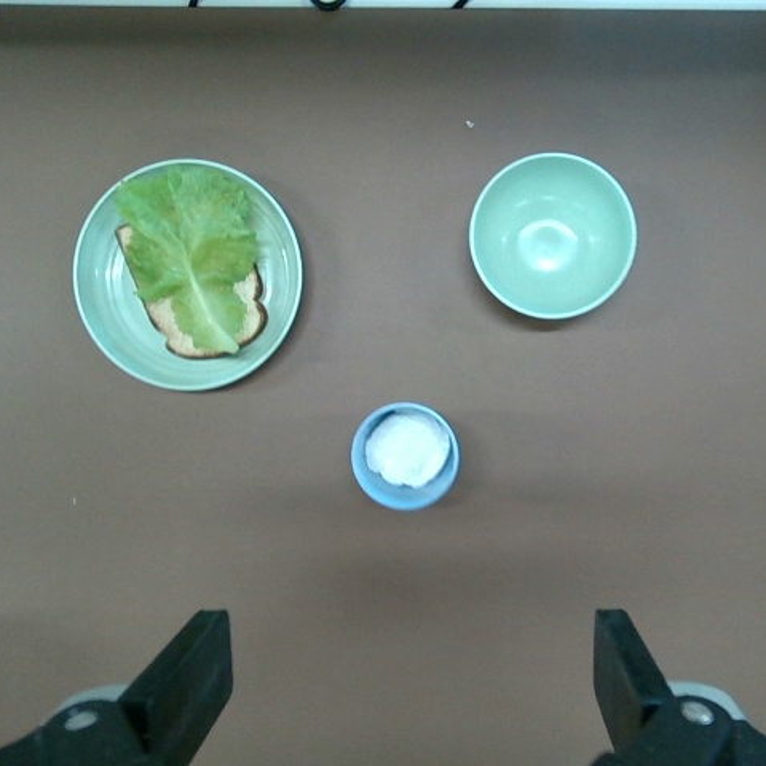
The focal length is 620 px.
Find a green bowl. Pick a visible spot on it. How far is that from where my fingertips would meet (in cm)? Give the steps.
Where the fingertips would meet: pixel (414, 623), depth ≈ 16.4 cm
Green bowl: pixel (552, 224), depth ≈ 54.4 cm
Ahead = object depth − fingertip depth = 54.4 − 16.4 = 38.0 cm
Right of the fingertips ≈ 9.8 cm
Down from the fingertips ≈ -20.8 cm
Straight-line distance = √(ahead² + right² + down²) = √(38.0² + 9.8² + (-20.8)²) = 44.4 cm
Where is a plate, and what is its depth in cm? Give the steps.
Location: (114, 311)
Edge pixels: (74, 275), (302, 275)
Apparent span = 302 − 74 = 228 px
Actual span ≈ 20.0 cm
Depth = focal length × actual span ÷ apparent span = 620 × 20.0 ÷ 228 = 54.4 cm
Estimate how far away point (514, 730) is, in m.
0.567
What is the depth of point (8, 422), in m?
0.565
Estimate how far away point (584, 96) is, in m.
0.554
